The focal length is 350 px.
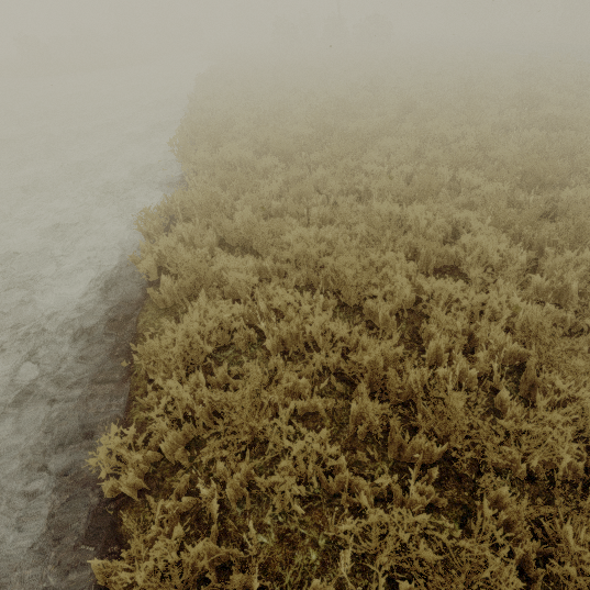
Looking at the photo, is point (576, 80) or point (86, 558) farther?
point (576, 80)

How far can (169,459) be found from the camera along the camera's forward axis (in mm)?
3007

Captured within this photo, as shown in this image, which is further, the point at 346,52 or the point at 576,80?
the point at 346,52

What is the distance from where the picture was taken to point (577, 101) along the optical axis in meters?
10.7

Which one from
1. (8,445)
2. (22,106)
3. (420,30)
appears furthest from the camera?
(420,30)

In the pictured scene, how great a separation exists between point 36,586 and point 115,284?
360 centimetres

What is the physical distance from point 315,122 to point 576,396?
9026 millimetres

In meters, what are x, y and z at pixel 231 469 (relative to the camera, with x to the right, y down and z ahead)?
(-0.52, 1.43, 2.95)

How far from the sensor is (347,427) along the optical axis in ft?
10.5

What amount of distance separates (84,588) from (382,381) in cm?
265

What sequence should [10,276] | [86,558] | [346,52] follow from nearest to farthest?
[86,558] < [10,276] < [346,52]

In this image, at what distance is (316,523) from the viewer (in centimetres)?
264

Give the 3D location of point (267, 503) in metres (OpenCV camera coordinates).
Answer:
(-0.21, 1.60, 2.77)

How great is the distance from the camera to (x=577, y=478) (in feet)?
8.87

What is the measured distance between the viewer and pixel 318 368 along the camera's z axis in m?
3.72

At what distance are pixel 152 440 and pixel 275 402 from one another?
108cm

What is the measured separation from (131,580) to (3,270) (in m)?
5.67

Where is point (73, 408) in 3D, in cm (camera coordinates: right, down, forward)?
(-223, 113, 364)

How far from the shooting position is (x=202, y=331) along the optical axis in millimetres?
3736

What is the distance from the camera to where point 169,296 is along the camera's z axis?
4.64m

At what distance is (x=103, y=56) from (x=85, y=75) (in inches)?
445

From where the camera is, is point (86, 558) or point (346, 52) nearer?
point (86, 558)

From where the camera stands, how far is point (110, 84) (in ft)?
77.8
